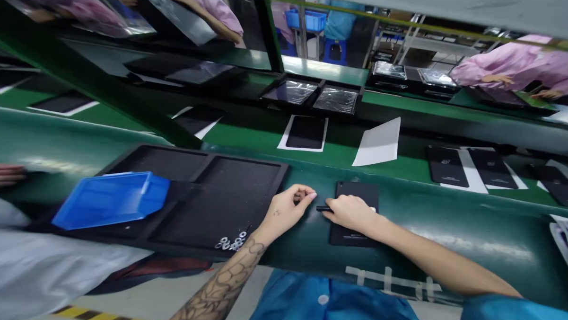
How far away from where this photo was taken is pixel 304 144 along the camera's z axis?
0.53 metres

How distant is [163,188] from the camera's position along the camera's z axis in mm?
500

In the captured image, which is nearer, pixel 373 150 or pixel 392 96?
pixel 373 150

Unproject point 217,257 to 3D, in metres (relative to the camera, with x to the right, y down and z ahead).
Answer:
(-0.139, 0.287, 0.391)

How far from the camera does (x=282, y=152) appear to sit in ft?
1.72

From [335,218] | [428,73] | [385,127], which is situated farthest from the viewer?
[428,73]

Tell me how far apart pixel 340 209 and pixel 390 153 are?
0.768 ft

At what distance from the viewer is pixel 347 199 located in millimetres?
298

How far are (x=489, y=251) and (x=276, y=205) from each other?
0.58 metres

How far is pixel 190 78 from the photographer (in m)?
0.82

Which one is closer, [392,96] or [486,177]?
[486,177]

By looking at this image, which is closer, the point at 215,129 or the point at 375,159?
the point at 375,159

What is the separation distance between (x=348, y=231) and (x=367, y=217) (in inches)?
4.35

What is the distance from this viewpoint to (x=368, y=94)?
0.65 m

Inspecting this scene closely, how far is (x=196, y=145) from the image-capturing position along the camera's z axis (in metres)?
0.56

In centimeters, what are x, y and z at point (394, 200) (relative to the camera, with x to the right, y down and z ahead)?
(30.2, 15.3, 34.0)

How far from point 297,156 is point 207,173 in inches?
10.06

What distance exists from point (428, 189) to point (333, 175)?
300mm

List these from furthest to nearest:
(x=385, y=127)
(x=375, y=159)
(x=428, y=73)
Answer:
1. (x=428, y=73)
2. (x=385, y=127)
3. (x=375, y=159)

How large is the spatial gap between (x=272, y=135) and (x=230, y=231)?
39.7 centimetres

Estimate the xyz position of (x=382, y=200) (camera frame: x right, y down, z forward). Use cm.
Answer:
(26.8, 15.2, 34.9)

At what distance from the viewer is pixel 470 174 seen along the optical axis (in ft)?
1.08

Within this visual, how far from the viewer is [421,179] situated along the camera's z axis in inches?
14.13
